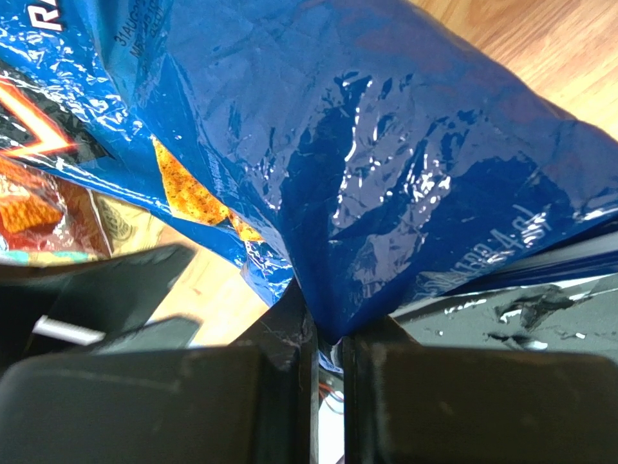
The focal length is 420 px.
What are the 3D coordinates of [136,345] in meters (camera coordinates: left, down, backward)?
(0.075, 0.049, -0.186)

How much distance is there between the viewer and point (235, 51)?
113mm

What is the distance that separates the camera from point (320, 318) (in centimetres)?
9.6

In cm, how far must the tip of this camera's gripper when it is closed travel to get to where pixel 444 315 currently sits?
16.0

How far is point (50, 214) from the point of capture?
0.34 m

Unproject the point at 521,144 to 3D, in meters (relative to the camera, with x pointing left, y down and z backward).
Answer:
(-0.044, -0.018, -0.083)

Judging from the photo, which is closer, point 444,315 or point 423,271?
point 423,271

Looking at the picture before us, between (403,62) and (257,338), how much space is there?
70 mm

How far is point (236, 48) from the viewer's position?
11.3cm

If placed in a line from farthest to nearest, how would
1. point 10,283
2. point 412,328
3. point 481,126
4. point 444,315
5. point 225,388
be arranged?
point 412,328 → point 444,315 → point 10,283 → point 481,126 → point 225,388

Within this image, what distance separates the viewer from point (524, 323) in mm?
219

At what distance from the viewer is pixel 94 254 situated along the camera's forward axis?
38.0 centimetres

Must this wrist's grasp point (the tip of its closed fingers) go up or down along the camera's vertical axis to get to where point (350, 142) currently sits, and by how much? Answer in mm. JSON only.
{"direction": "up", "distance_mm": 37}

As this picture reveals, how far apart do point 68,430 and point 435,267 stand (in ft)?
0.24

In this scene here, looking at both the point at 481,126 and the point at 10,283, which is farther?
the point at 10,283

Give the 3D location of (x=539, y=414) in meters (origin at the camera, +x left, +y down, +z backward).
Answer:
(-0.017, 0.014, -0.030)

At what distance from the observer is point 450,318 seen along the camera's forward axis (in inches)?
10.96

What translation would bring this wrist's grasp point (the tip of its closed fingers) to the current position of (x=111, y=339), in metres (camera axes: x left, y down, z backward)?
(0.097, 0.031, -0.040)

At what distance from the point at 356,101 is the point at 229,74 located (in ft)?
0.13

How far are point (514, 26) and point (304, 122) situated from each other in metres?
0.07

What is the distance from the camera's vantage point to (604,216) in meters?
0.07

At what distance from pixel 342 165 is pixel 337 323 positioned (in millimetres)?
37

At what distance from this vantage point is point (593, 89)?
4.77 inches

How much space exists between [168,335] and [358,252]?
0.13 meters

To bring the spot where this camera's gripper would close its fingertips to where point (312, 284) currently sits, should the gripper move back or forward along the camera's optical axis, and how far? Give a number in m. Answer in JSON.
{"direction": "back", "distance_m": 0.051}

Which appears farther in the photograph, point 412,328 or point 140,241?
point 140,241

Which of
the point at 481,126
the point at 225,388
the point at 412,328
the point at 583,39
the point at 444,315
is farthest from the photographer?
the point at 412,328
